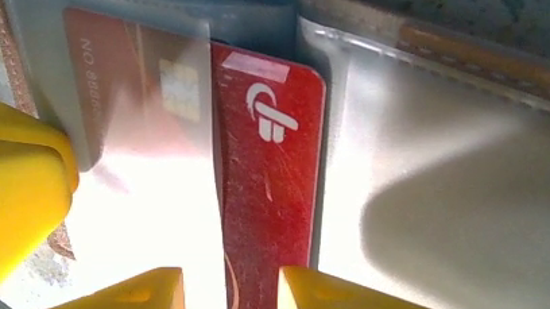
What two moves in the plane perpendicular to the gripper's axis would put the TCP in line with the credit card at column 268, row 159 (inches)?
Right: 0.2 inches; up: 0.9 inches
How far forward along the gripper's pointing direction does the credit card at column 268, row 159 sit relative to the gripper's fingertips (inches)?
Approx. 0.3 inches
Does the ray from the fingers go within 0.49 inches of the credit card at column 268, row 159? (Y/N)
N
